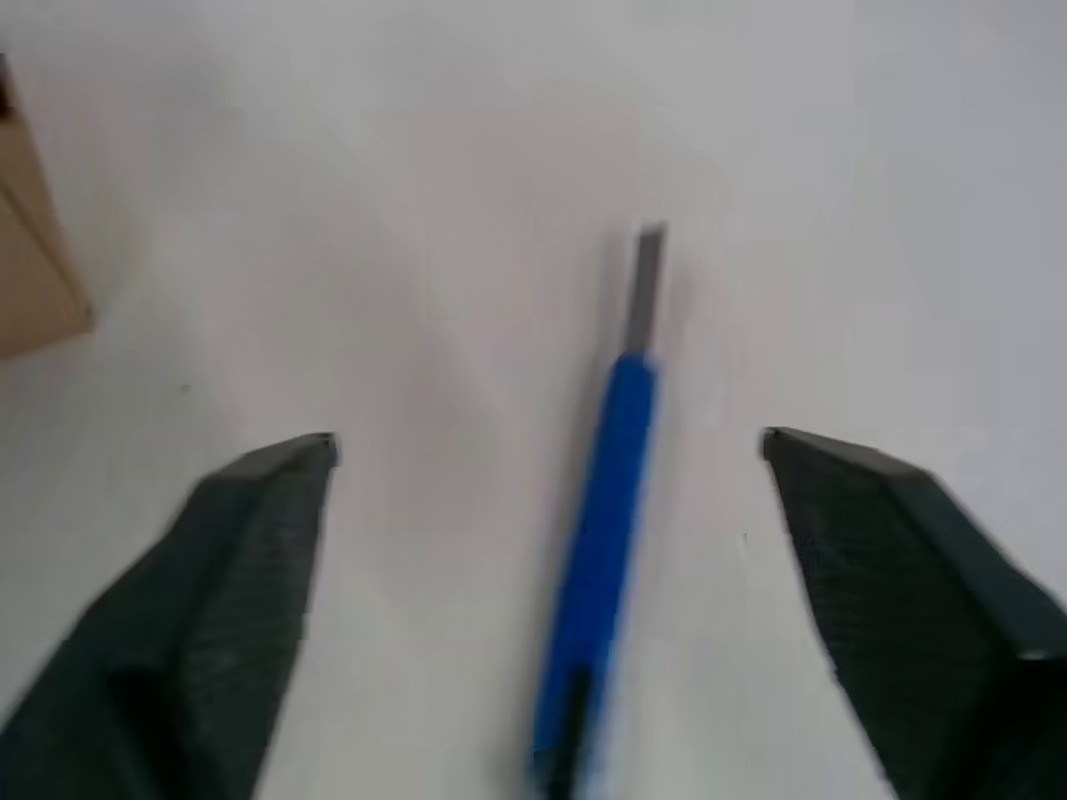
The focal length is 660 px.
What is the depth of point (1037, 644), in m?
0.06
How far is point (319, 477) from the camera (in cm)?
9.5
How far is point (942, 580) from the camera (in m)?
0.06
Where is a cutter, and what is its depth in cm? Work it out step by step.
Position in the image: (604, 502)
Endpoints: (579, 509), (637, 519)
Size in pixels = √((637 − 579)² + (519 − 509)²) = 59 px
Real size ≈ 1.4 cm
Distance = focal length × real size / size in pixels = 660 × 1.4 / 59 = 15.7 cm
